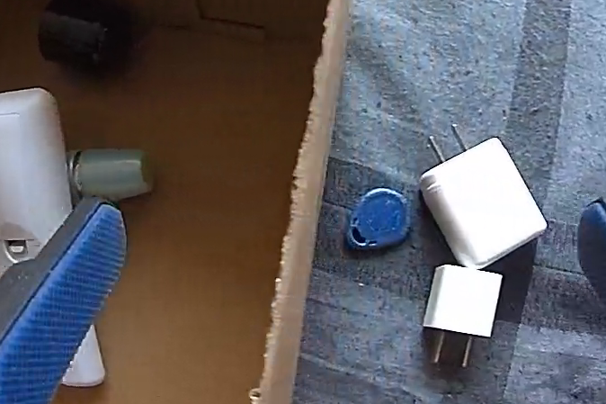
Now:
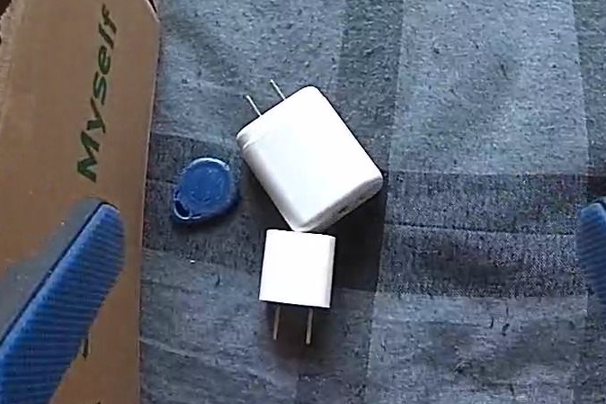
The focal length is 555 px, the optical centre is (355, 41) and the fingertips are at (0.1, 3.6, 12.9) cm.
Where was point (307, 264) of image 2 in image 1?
[478, 298]
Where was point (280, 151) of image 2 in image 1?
[462, 195]
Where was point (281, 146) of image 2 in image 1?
[465, 190]
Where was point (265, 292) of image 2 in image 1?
[435, 320]
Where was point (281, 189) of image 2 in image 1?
[462, 230]
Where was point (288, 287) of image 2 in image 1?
[457, 317]
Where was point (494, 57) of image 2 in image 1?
out of view
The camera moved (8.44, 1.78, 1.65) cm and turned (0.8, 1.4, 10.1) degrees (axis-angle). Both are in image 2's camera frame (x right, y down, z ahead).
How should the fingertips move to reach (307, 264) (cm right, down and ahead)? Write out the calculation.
Same point in image 1: (478, 298)
Lens distortion: too large to triangulate
Depth ≈ 19.5 cm
Right of the camera ≈ -1.8 cm
Down from the camera ≈ 8.3 cm
From the fingertips = (right, down, depth) - fingertips = (-1.8, 8.3, 19.5) - (0.1, 3.6, 12.9) = (-1.9, 4.7, 6.6) cm
If I closed now, would that point be between the fingertips? no
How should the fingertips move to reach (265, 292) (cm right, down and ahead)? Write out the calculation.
Same point in image 1: (435, 320)
Lens distortion: too large to triangulate
Depth ≈ 19.1 cm
Right of the camera ≈ -3.4 cm
Down from the camera ≈ 9.4 cm
From the fingertips = (right, down, depth) - fingertips = (-3.4, 9.4, 19.1) - (0.1, 3.6, 12.9) = (-3.5, 5.8, 6.2) cm
If I closed now, would that point be between the fingertips? no
